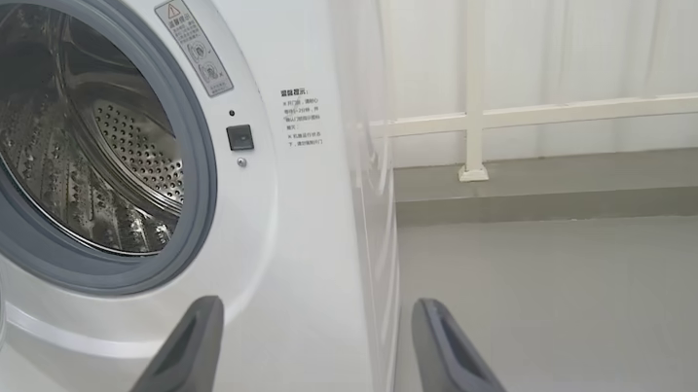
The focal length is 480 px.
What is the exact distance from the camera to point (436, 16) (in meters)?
1.110

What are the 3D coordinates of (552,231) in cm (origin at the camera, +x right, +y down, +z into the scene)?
(44.0, 8.2, 108.2)

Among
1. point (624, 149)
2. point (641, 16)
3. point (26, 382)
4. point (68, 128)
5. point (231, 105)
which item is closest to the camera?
point (231, 105)

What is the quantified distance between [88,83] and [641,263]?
1.027 m

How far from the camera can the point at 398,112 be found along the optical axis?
1190mm

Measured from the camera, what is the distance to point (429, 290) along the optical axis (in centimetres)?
93.5

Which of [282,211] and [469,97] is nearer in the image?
[282,211]

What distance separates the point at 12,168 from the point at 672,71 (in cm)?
127.1

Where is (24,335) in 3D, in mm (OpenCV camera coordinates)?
(-389, 167, 522)

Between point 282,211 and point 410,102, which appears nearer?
point 282,211

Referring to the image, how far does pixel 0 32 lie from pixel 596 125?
1238mm

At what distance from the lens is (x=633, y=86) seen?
3.738 ft

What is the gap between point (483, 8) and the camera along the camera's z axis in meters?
1.075

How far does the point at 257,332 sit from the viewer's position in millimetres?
471

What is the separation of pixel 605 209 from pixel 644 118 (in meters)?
0.283

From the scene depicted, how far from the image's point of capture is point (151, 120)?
2.379ft

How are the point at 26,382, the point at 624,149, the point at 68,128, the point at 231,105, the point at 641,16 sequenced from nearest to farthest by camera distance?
the point at 231,105, the point at 26,382, the point at 68,128, the point at 641,16, the point at 624,149

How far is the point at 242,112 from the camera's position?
39.8 cm

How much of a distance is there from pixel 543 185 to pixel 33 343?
3.460 ft

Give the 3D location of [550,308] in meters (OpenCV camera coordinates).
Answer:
(0.348, 0.199, 0.852)

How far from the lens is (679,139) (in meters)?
1.237

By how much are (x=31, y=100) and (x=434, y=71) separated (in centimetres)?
84.2

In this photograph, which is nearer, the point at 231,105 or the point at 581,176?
the point at 231,105
